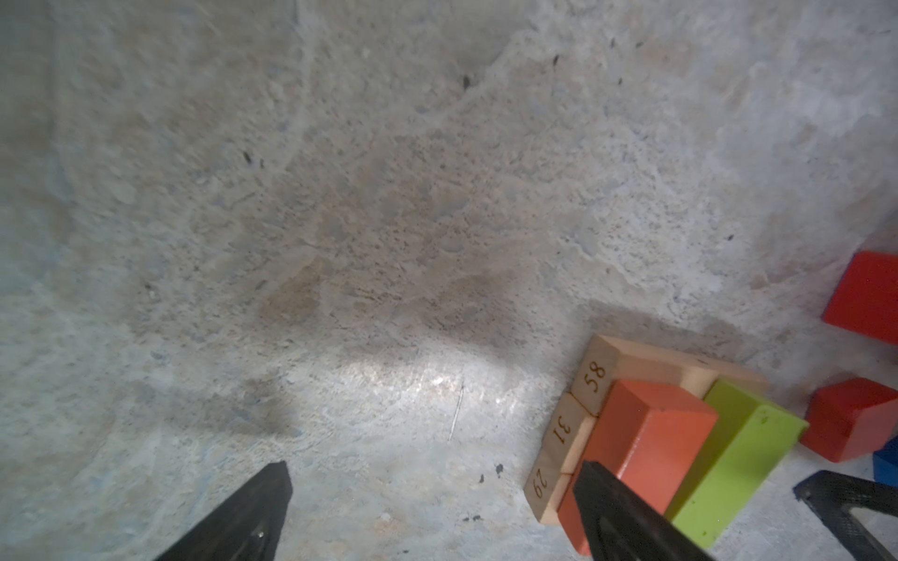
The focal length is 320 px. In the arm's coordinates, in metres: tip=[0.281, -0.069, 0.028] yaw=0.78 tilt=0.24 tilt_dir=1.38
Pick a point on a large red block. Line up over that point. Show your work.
Large red block: pixel (656, 423)
Spot straight below the gripper: (421, 424)
Error right in the image: about 0.069 m
Error up in the image: about 0.012 m
Image right, in the arm's axes = (cos(yaw), sin(yaw)) = (cos(0.78), sin(0.78)) = (0.711, 0.703)
Image up, in the arm's axes = (-sin(yaw), cos(yaw)) = (-0.703, 0.711)
Move = error right * image right + error up * image up = 0.069 * (0.711, 0.703) + 0.012 * (-0.703, 0.711) = (0.041, 0.057) m
Target = tip + move = (0.281, -0.069) + (0.041, 0.057) = (0.322, -0.012) m
Distance to move = sqrt(0.041^2 + 0.057^2) = 0.070 m
Lined up already (within 0.02 m)? 0.070 >= 0.02, so no
